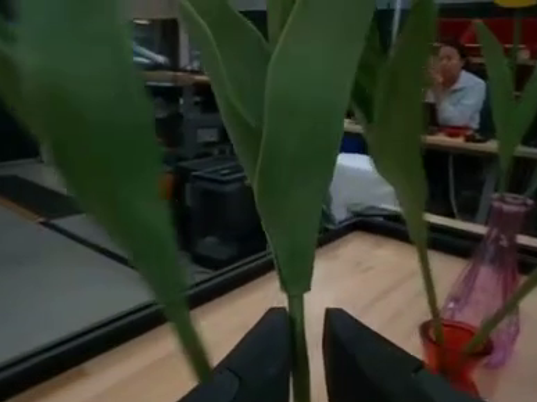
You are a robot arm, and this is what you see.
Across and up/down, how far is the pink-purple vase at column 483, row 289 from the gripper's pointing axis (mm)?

The gripper should go 176 millimeters to the right and 108 millimeters down.

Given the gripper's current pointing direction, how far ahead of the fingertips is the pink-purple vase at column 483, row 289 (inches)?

Approximately 10.3 inches.

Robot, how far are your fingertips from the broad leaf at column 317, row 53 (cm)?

roughly 6.5 centimeters

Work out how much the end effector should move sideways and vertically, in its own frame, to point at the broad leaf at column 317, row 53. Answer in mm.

Aligning the claw with the broad leaf at column 317, row 53 in the tool frame takes 1 millimeter to the right and 63 millimeters up.

